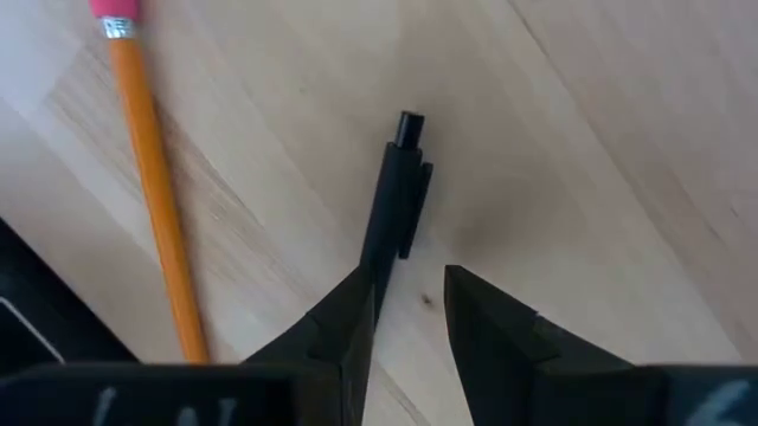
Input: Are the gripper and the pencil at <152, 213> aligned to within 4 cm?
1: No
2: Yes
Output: 1
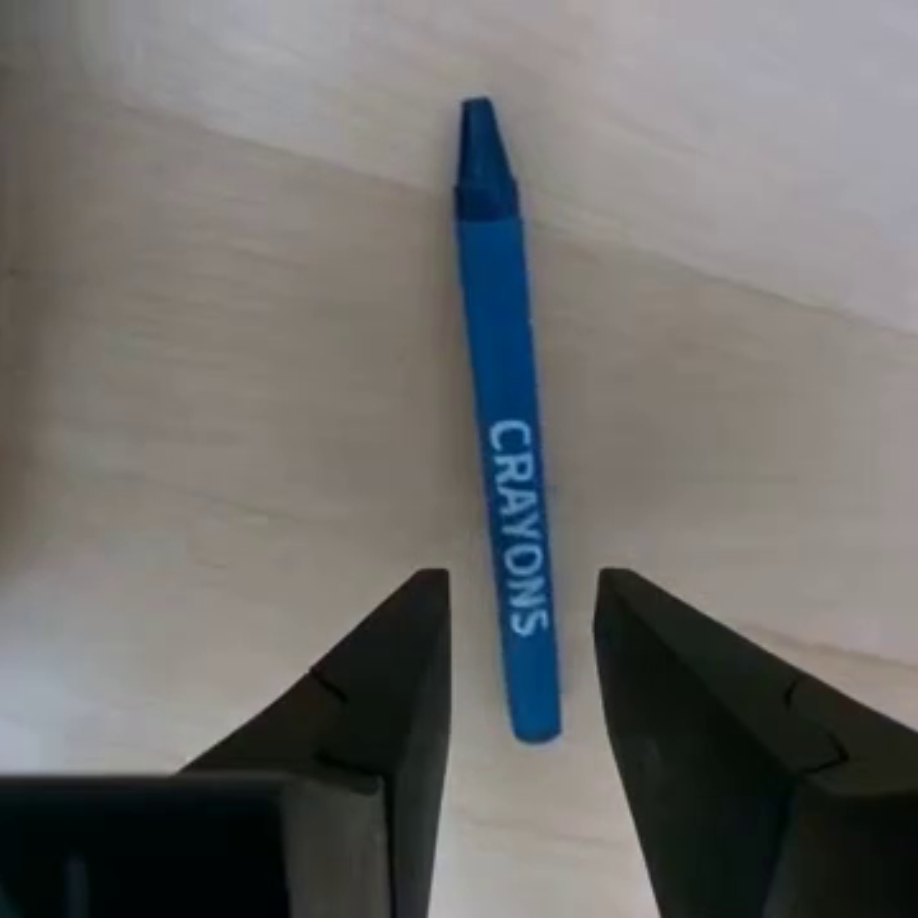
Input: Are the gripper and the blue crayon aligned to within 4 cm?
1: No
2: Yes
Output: 2
